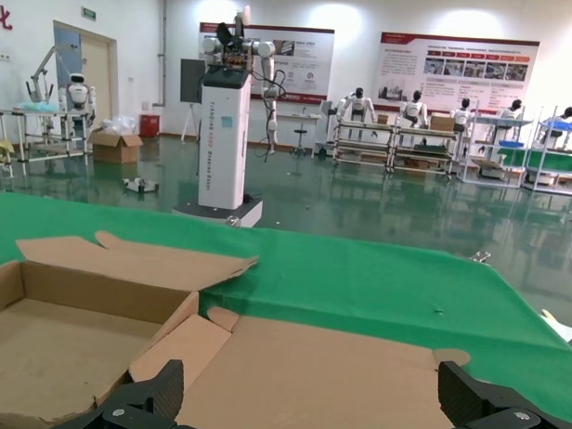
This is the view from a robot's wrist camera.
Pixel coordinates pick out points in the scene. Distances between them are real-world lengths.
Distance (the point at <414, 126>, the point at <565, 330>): 20.5 feet
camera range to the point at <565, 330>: 1.8 feet
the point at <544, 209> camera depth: 15.7 feet
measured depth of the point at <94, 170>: 14.9 feet
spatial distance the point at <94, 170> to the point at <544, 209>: 19.2 feet
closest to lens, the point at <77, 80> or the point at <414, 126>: the point at <77, 80>
